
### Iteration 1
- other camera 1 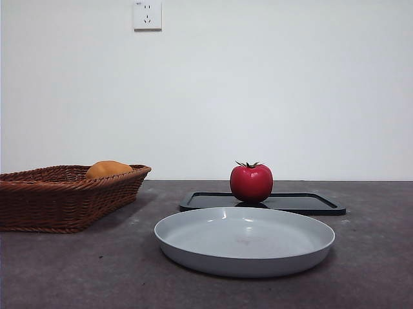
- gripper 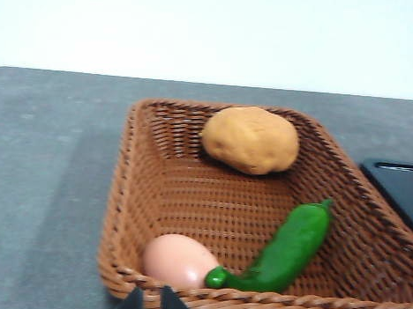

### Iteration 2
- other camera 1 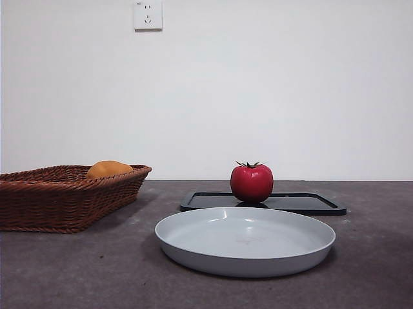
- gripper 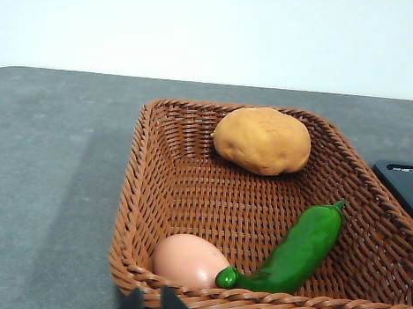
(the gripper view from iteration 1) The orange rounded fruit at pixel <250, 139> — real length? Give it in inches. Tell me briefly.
Taking its longest dimension, the orange rounded fruit at pixel <250, 139> measures about 3.6 inches.
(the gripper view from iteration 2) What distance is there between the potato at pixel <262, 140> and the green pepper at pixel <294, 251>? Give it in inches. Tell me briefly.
The potato at pixel <262, 140> and the green pepper at pixel <294, 251> are 5.3 inches apart.
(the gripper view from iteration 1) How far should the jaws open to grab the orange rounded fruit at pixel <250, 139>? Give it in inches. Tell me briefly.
The breadth of the orange rounded fruit at pixel <250, 139> is about 2.5 inches.
